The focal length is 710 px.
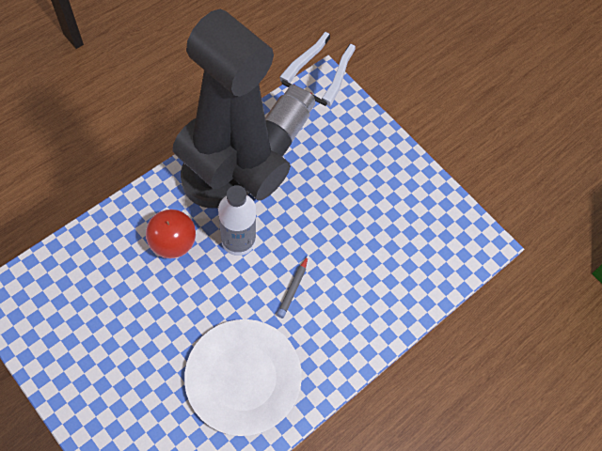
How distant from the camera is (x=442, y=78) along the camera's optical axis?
245.1 centimetres

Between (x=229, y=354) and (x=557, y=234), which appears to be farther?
(x=557, y=234)

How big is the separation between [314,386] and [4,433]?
3.752 feet

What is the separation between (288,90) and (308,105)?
44mm

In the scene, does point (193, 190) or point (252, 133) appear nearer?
point (252, 133)

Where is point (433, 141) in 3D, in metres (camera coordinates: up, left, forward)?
(0.279, -0.438, 2.341)

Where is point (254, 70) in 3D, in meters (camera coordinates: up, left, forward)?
(0.217, 0.065, 0.989)

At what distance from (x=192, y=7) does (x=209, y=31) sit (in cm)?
165.0

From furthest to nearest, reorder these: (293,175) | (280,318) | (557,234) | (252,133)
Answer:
(557,234)
(293,175)
(280,318)
(252,133)

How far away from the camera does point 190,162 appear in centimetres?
114.8

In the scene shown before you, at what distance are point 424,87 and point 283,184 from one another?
1307 millimetres

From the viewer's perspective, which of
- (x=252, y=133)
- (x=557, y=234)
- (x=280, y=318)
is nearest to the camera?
(x=252, y=133)

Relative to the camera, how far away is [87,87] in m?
2.342

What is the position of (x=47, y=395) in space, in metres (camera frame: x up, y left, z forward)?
(-0.263, 0.393, 1.093)

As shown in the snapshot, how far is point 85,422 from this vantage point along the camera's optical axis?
1080 mm

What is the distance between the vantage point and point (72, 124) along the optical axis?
2.281 m

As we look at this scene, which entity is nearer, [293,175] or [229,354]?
[229,354]

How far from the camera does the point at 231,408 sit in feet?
3.605

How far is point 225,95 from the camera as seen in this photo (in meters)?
1.022

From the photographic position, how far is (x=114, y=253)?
1.197 meters

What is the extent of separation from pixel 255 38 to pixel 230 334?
467 mm

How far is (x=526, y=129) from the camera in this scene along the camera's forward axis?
2.385m

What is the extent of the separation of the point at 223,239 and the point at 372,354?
0.311 metres
